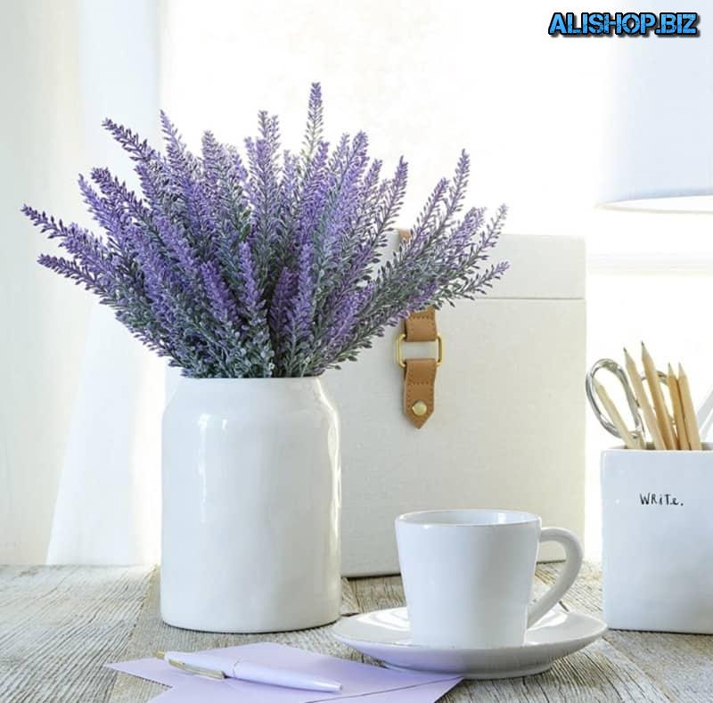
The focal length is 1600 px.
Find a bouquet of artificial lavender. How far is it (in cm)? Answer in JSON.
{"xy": [269, 251], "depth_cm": 103.5}
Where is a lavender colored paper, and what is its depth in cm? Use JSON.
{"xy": [295, 661], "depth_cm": 94.5}
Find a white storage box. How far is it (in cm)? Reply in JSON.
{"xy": [474, 409], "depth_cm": 129.9}
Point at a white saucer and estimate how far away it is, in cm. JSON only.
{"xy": [469, 661], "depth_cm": 89.7}
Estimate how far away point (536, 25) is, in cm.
155.6
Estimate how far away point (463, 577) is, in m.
0.92
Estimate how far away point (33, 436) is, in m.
1.47
